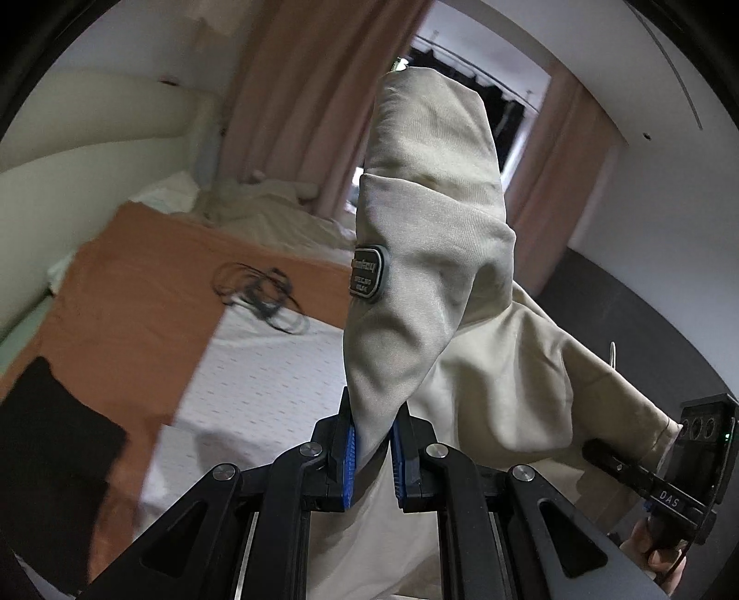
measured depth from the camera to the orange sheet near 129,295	19.2 in
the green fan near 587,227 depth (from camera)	No green fan in view
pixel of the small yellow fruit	Not in this picture
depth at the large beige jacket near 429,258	3.7 in
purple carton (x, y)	No purple carton in this image
